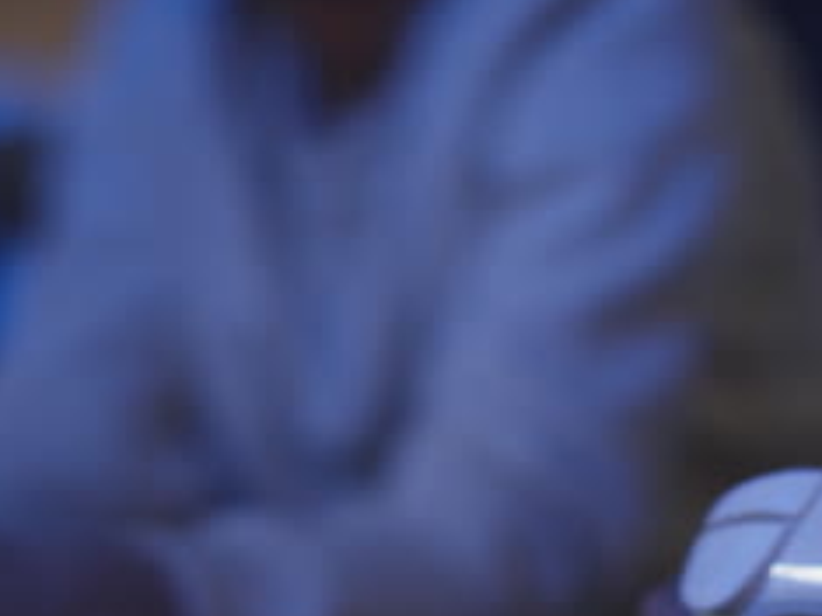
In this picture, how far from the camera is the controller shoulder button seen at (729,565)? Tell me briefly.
Approximately 0.441 m.
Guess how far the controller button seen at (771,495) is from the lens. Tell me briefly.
Looks like 0.444 m.
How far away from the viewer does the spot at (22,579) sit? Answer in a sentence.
The depth is 0.606 m.
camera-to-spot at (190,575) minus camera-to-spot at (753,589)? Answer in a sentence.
It's 0.204 m deeper.
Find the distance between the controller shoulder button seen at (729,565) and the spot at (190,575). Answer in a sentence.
My estimate is 0.243 m.
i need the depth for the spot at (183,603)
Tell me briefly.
Roughly 0.638 m from the viewpoint.
